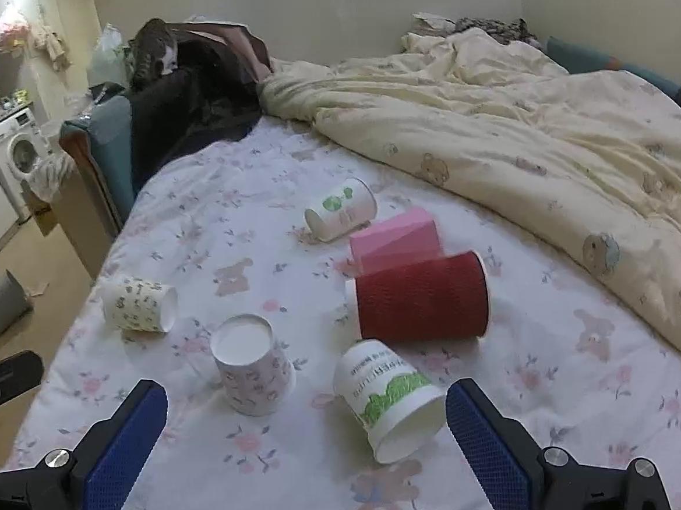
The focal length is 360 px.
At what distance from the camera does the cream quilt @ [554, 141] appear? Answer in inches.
~18.8 inches
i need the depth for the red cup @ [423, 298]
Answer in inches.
~11.8 inches
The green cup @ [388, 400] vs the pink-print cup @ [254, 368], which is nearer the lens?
the green cup
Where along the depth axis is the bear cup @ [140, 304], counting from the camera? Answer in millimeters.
~355 millimeters
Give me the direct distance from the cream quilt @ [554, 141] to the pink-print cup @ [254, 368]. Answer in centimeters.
~60.4 centimeters
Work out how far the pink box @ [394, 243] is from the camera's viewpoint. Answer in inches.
~15.4 inches
